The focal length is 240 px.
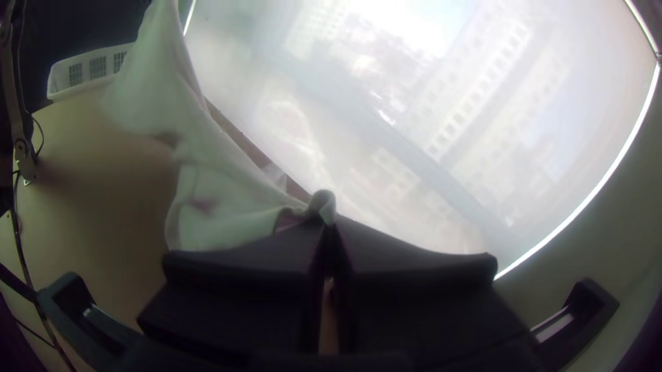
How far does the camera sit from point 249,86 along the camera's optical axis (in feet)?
3.00

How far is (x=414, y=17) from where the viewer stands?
0.56m

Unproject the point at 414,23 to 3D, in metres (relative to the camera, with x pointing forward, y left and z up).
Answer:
(0.562, -0.234, 0.379)

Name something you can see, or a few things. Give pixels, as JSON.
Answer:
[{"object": "white basket", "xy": [62, 85]}, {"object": "white t-shirt", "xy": [223, 172]}]

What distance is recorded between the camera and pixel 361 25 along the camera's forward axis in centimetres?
63.1

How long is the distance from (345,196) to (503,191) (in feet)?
1.83

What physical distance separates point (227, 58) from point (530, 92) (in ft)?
3.74

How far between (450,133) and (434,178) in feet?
0.50

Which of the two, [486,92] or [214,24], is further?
[214,24]

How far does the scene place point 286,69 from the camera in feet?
2.65

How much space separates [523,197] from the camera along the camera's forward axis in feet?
1.82

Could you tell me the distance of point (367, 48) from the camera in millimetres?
651

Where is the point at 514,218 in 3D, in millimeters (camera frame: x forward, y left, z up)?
(586, -595, -196)

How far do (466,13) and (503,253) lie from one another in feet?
2.61

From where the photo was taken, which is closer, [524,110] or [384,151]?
[524,110]

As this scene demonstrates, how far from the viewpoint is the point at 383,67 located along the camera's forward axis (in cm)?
65.1

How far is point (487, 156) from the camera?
23.07 inches
